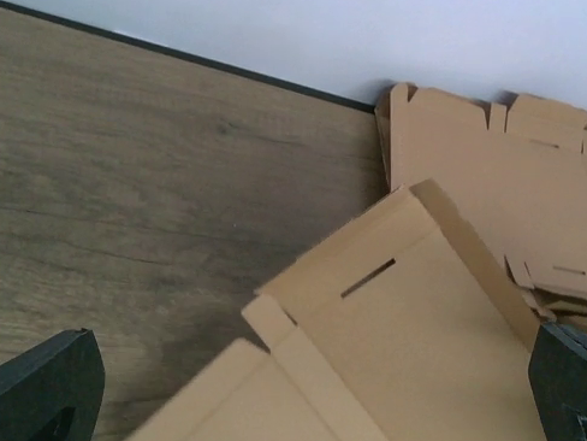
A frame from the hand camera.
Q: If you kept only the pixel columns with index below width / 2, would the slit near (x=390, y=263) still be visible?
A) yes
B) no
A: B) no
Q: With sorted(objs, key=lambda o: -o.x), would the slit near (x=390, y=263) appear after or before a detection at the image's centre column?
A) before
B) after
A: A) before
